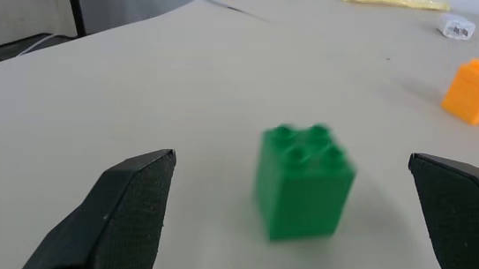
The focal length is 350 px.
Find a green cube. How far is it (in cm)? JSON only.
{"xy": [303, 179], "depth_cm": 12.3}
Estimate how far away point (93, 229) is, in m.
0.06
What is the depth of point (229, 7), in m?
0.44
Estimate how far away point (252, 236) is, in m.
0.13
